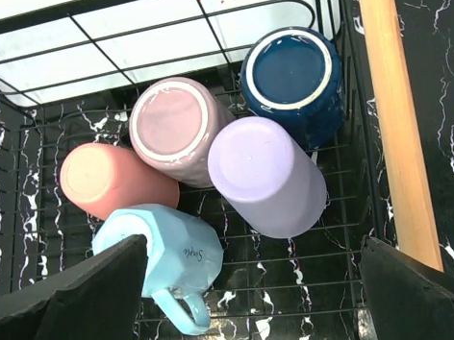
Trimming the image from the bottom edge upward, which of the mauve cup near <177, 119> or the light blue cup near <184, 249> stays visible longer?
The mauve cup.
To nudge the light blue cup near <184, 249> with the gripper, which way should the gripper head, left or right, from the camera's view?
Left.
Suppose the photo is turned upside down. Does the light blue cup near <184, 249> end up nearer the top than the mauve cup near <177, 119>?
Yes.
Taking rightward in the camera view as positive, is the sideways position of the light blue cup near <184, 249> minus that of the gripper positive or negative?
Negative.
